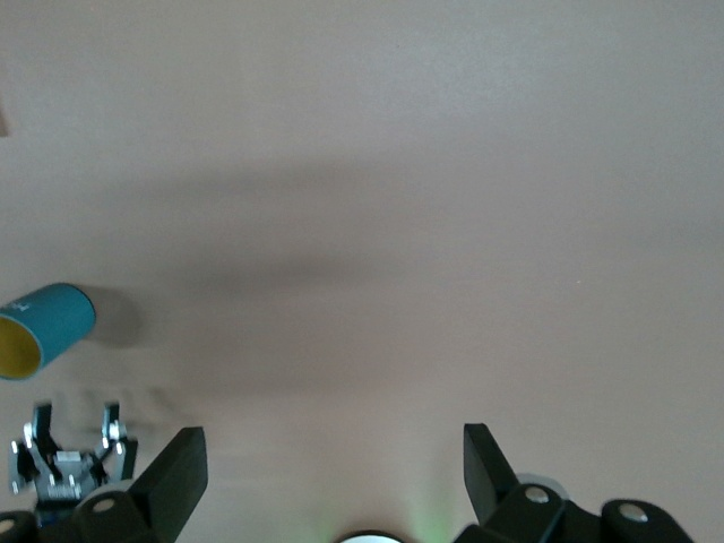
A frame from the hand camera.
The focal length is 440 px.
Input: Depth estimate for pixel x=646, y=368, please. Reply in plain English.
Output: 55.2 centimetres.
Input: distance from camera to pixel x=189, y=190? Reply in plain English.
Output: Close to 48.7 centimetres.
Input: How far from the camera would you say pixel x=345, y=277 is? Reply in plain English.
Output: Roughly 52.0 centimetres from the viewpoint.
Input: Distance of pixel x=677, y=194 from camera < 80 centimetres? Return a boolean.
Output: true
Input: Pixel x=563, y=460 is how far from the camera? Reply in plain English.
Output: Roughly 60.7 centimetres from the viewpoint.
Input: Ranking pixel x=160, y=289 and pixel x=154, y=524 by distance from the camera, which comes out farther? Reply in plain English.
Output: Pixel x=160, y=289, it's more distant.
